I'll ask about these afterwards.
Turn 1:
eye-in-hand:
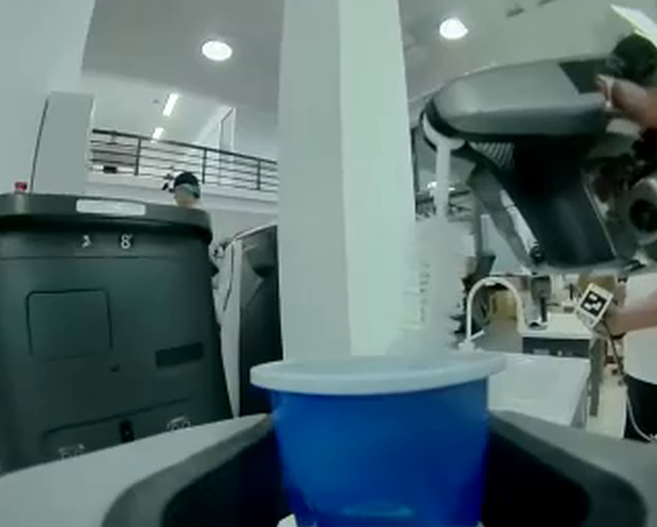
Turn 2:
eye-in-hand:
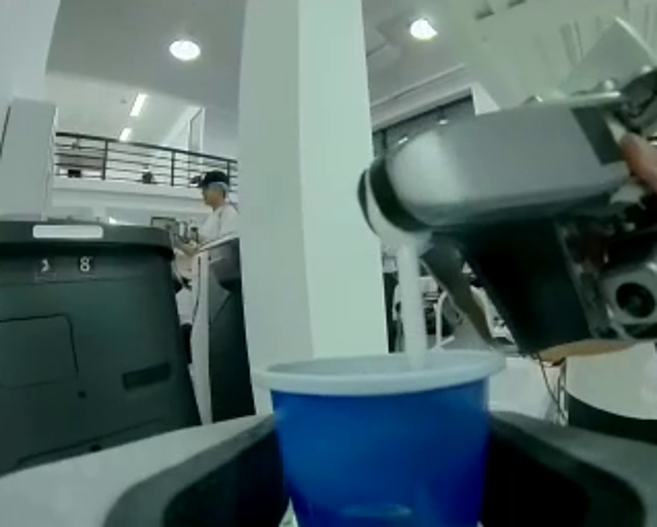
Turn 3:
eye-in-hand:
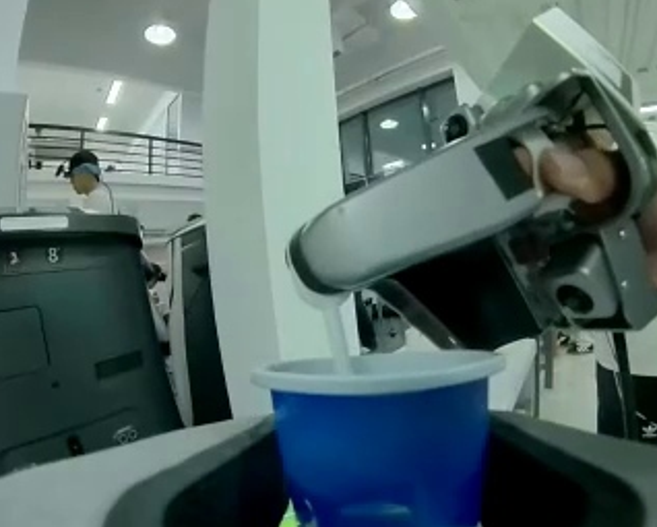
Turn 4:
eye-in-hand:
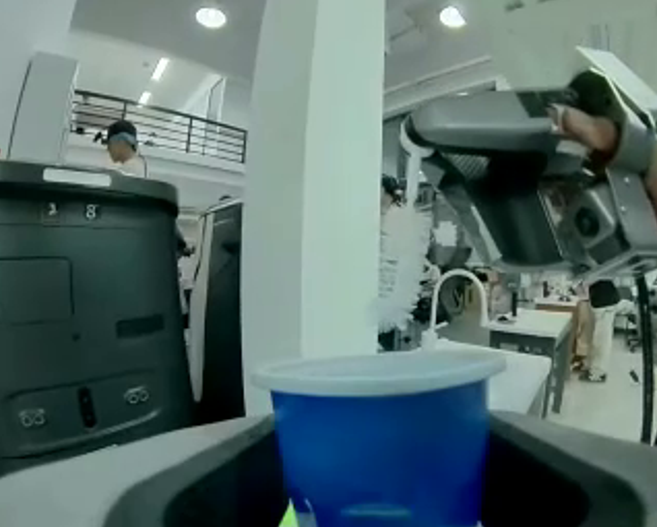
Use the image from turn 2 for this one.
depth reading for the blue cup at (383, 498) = 0.059 m
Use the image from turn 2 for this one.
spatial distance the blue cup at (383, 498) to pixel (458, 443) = 0.021 m
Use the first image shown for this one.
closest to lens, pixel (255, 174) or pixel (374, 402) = pixel (374, 402)
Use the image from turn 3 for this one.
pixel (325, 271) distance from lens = 0.089 m
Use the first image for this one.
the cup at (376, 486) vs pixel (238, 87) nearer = the cup at (376, 486)
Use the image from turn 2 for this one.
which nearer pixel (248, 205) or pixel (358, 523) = pixel (358, 523)
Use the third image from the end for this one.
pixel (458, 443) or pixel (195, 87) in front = pixel (458, 443)
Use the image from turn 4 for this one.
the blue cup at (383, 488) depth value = 0.060 m
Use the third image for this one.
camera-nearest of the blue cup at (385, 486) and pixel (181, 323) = the blue cup at (385, 486)
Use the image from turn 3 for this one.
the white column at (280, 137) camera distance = 0.541 m
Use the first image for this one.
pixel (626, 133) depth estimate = 0.103 m
